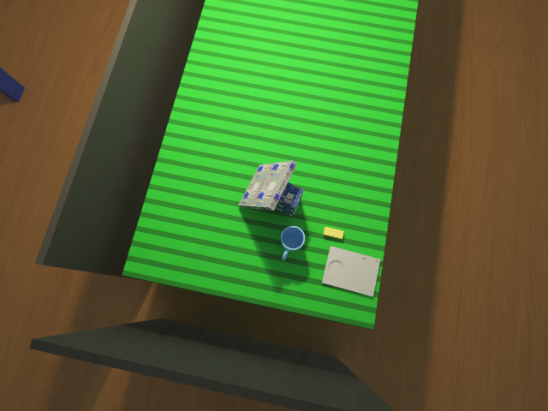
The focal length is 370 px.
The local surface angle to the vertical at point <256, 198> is 34°.
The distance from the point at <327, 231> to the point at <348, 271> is 0.141m.
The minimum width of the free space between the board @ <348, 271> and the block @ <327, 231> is 0.030m.
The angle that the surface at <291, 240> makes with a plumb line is 90°.
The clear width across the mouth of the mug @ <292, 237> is 0.065m.
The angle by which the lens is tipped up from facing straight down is 14°.
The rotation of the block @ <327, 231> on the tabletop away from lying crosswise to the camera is 14°.
